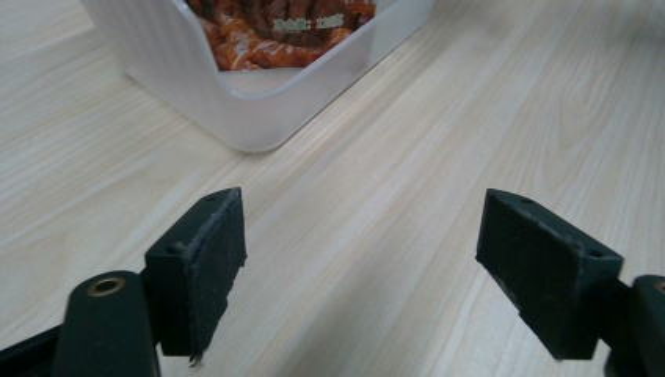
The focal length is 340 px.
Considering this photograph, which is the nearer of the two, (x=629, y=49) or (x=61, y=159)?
(x=61, y=159)

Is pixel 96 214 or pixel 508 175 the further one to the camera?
pixel 508 175

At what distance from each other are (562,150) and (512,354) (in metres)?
0.144

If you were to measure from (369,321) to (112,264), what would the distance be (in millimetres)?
120

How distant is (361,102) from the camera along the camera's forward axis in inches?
9.11

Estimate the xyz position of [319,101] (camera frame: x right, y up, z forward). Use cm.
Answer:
(-0.8, 5.3, 20.5)

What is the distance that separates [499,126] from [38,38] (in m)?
0.325

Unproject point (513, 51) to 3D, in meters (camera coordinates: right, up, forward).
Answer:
(0.154, 0.117, 0.288)

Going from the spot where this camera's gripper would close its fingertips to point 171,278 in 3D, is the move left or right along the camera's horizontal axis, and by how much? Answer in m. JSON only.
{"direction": "left", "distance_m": 0.039}

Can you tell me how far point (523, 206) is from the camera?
0.253ft

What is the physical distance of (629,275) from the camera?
0.176 m

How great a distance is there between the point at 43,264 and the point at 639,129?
0.372 meters

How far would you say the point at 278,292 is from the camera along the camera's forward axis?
6.10 inches

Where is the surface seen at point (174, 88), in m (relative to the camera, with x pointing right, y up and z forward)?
(-0.084, 0.053, 0.181)

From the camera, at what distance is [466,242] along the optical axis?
0.586ft

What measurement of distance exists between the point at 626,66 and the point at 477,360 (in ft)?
0.980

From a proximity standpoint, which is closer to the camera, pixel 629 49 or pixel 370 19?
pixel 370 19

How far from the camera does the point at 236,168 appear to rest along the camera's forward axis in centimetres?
19.1

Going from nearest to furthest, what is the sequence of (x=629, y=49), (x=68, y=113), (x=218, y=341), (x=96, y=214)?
(x=218, y=341)
(x=96, y=214)
(x=68, y=113)
(x=629, y=49)

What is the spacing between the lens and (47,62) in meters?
0.224

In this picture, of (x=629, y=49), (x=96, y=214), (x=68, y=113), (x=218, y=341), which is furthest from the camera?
(x=629, y=49)

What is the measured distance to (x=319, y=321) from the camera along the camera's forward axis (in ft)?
0.492

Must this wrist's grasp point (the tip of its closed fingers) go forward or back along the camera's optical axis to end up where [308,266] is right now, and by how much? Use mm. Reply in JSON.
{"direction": "forward", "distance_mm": 50}

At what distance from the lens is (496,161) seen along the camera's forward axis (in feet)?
0.701

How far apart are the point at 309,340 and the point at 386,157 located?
0.112 m

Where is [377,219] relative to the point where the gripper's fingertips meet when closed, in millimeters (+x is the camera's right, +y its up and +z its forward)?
(14, -9, 68)

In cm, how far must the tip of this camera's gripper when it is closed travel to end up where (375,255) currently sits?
6.3
